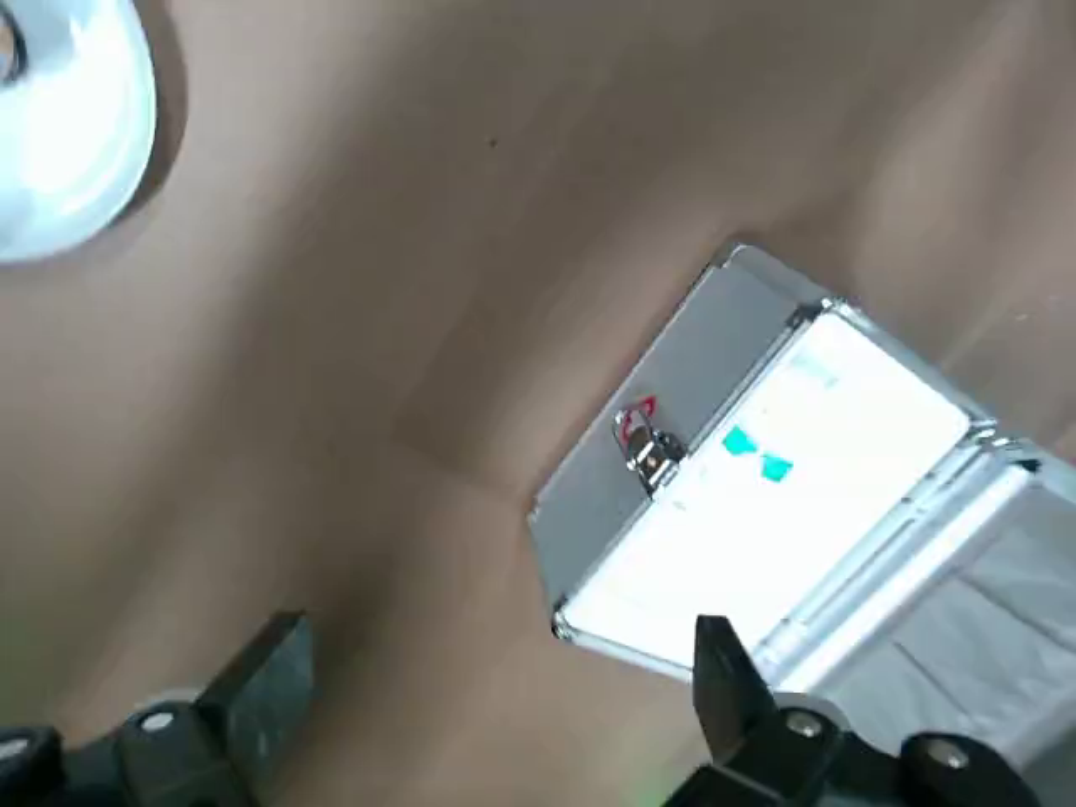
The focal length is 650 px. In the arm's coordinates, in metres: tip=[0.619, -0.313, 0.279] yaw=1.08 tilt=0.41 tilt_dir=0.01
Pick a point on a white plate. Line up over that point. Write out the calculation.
White plate: at (79, 110)
Where the gripper would land: (439, 288)
Error right in the image ≈ -0.167 m
Error up in the image ≈ 0.105 m
Image right, in the arm's axes = (cos(yaw), sin(yaw)) = (cos(1.08), sin(1.08)) = (0.471, 0.882)
Image up, in the arm's axes = (-sin(yaw), cos(yaw)) = (-0.882, 0.471)
Move = error right × image right + error up × image up = -0.167 × (0.471, 0.882) + 0.105 × (-0.882, 0.471) = (-0.171, -0.098) m
New position = tip + move = (0.619, -0.313) + (-0.171, -0.098) = (0.448, -0.411) m
Distance to move = √((-0.171)² + (-0.098)²) = 0.197 m
Lined up already (within 0.02 m)? 0.197 ≥ 0.02, so no
